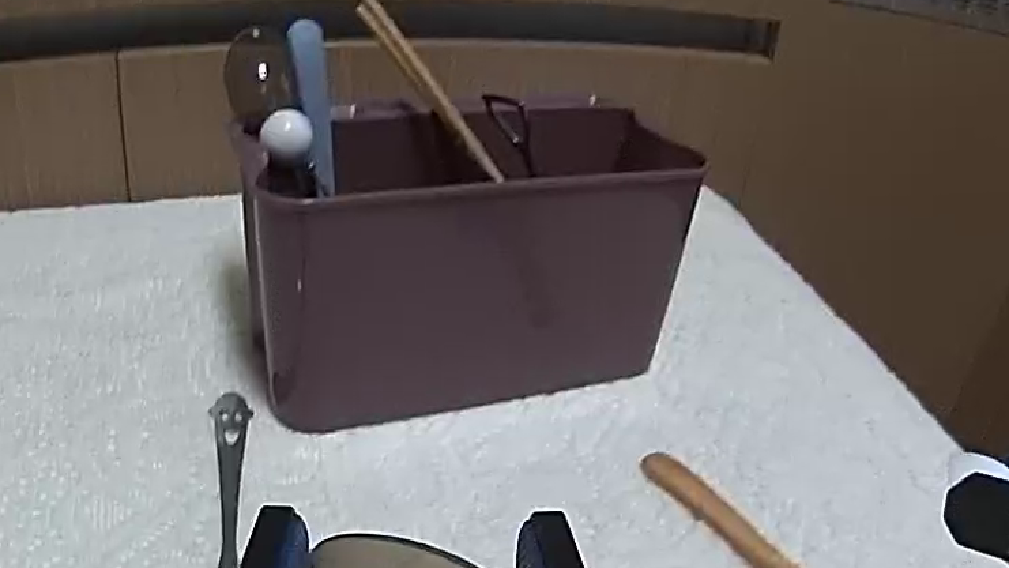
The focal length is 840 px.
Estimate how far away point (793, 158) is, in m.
0.58
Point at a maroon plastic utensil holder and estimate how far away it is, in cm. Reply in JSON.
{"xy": [422, 289], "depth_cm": 30.7}
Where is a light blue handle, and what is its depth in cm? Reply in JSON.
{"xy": [309, 61], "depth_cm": 32.6}
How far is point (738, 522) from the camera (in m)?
0.29
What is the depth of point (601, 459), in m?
0.33
